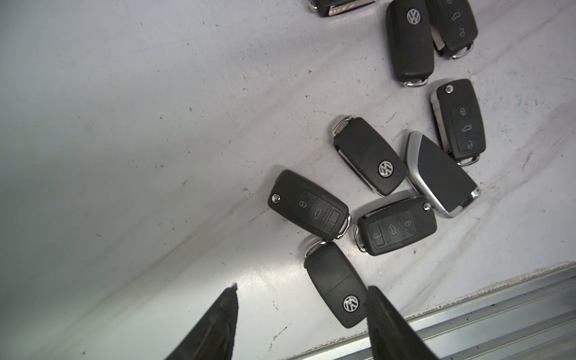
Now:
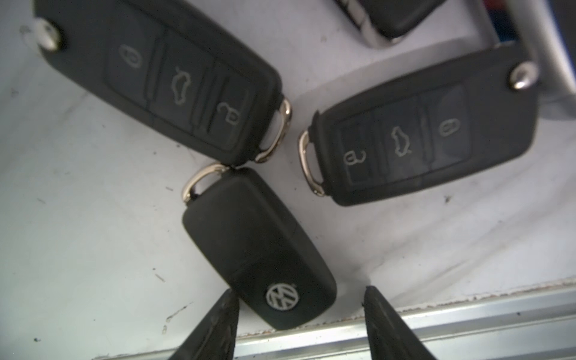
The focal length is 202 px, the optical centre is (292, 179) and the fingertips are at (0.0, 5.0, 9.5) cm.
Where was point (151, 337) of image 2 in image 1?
[260, 354]
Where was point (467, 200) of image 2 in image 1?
[423, 252]
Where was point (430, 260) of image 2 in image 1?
[414, 285]
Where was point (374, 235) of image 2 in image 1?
[385, 272]
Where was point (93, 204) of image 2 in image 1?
[250, 263]
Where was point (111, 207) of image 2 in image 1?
[259, 265]
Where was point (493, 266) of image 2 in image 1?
[443, 286]
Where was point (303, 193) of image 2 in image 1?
[354, 251]
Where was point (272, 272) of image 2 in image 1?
[345, 289]
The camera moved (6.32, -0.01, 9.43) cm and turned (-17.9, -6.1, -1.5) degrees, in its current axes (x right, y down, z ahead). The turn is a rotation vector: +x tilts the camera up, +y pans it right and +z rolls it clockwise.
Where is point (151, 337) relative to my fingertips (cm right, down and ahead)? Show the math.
Same point in image 1: (260, 354)
Lens distortion: small
Without the rotation = (260, 354) rotated by (17.9, 6.1, 1.5) degrees = (283, 263)
Parallax in x = 283 - 151 = 132 px
Pixels from centre = 283 - 292 = -9 px
Depth = (focal length · move right - pixels from centre · move ahead) / parallax = (202 · 6.32 - (-9) · 9.43) / 132 = (1276.64 - (-84.87)) / 132 = 1361.51 / 132 = 10.3 cm
Right of the camera ≈ -7.3 cm
Down from the camera ≈ 7.6 cm
From the fingertips = (right, down, depth) - fingertips = (-7.3, 7.6, 10.3) - (0.0, 5.0, 9.5) = (-7.3, 2.6, 0.8) cm
If I closed now, would that point be between the fingertips? no
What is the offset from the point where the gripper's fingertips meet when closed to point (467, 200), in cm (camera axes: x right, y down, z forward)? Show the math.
Same point in image 1: (423, 252)
Lens distortion: small
Without the rotation = (423, 252) rotated by (17.9, 6.1, 1.5) degrees = (445, 192)
Parallax in x = 445 - 467 = -22 px
Pixels from centre = 445 - 292 = 153 px
Depth = (focal length · move right - pixels from centre · move ahead) / parallax = (202 · 6.32 - 153 · 9.43) / (-22) = (1276.64 - 1442.79) / (-22) = -166.15 / (-22) = 7.6 cm
Right of the camera = (x - centre x) · depth / focal length = (467 - 292) · 7.6 / 202 = 6.6 cm
Down from the camera = (y - centre y) · depth / focal length = (200 - 179) · 7.6 / 202 = 0.8 cm
From the fingertips = (right, down, depth) - fingertips = (6.6, 0.8, 7.6) - (0.0, 5.0, 9.5) = (6.6, -4.2, -1.9) cm
If I closed now, would that point be between the fingertips? no
